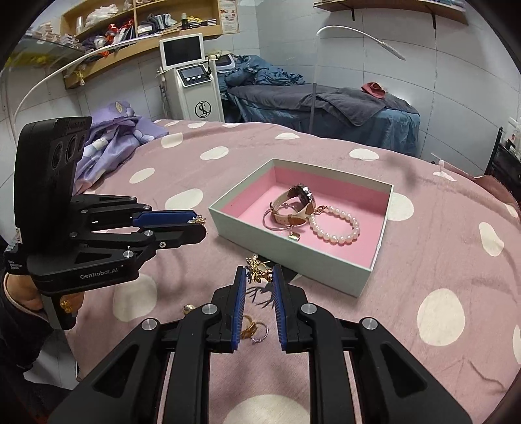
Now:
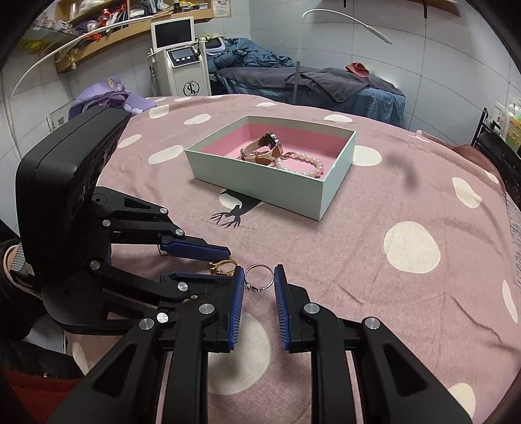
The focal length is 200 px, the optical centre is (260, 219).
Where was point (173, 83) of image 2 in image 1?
[184, 103]
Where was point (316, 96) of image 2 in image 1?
[332, 120]
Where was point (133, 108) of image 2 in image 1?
[143, 134]
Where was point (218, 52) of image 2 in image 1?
[229, 70]
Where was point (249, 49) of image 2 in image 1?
[259, 67]
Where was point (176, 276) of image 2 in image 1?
moved
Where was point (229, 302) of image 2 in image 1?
on the gripper
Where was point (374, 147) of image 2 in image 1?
[405, 193]
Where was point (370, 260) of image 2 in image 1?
[404, 337]
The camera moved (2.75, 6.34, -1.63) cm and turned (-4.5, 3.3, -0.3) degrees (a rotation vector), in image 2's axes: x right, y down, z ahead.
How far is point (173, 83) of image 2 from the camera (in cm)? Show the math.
Match in image 1: (184, 103)
Lens distortion: too large to triangulate
Depth ≈ 111.5 cm
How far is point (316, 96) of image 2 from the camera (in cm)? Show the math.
Match in image 1: (332, 120)
Lens distortion: too large to triangulate
Depth ≈ 77.7 cm
